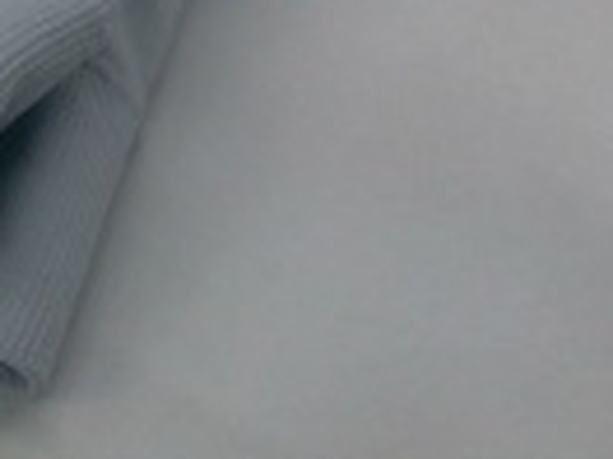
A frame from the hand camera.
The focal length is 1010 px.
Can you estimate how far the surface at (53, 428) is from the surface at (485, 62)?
0.107 metres
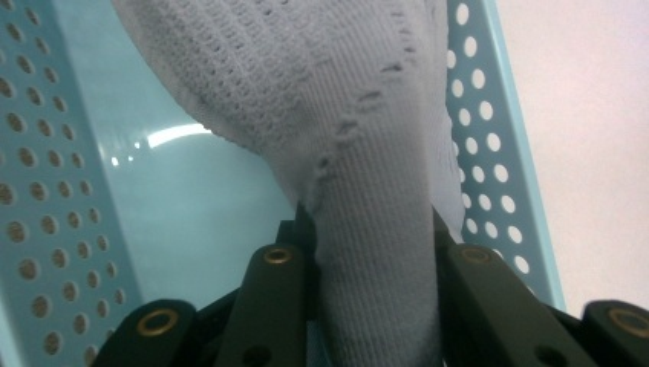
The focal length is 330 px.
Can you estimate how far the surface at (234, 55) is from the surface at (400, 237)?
0.057 metres
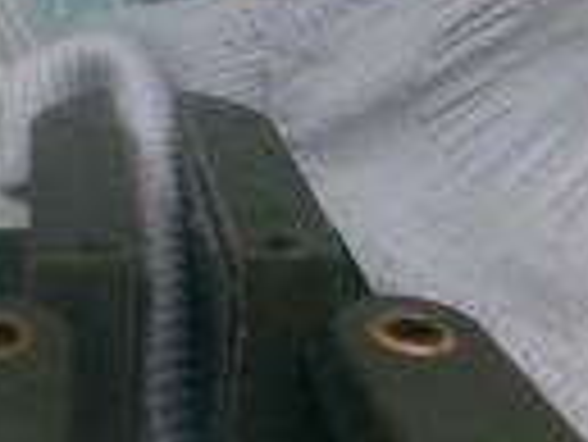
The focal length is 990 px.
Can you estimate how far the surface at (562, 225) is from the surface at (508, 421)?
0.115 metres
